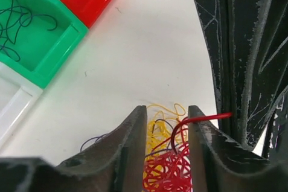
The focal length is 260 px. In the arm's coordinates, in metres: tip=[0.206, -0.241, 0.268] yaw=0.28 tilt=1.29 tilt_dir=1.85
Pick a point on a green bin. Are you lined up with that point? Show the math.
Green bin: pixel (52, 61)
Going straight down, the gripper lands at: (164, 159)
Offset right in the image ≈ -0.171 m
Offset up in the image ≈ 0.137 m
Image right, in the arm's axes = (cos(yaw), sin(yaw)) = (cos(0.28), sin(0.28)) = (0.961, 0.276)
Image up, in the arm's axes = (-sin(yaw), cos(yaw)) = (-0.276, 0.961)
Move = offset right × image right + offset up × image up = -0.171 × (0.961, 0.276) + 0.137 × (-0.276, 0.961) = (-0.202, 0.084) m
New position = tip + move = (0.206, -0.241) + (-0.202, 0.084) = (0.004, -0.157) m
Distance to move = √((-0.202)² + 0.084²) = 0.219 m
Lined up (within 0.02 m)? 0.219 ≥ 0.02, so no
